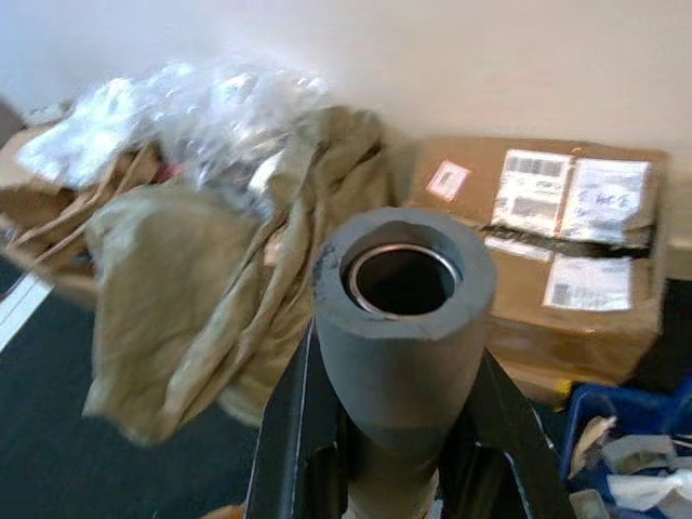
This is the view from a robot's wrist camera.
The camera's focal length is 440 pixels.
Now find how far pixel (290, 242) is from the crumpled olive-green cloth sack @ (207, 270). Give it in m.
0.145m
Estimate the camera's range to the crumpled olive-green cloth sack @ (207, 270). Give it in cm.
67.2cm
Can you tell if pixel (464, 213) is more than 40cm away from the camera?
Yes
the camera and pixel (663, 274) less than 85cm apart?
Yes
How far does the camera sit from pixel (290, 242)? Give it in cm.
63.6cm
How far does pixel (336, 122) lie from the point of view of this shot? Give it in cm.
70.7cm
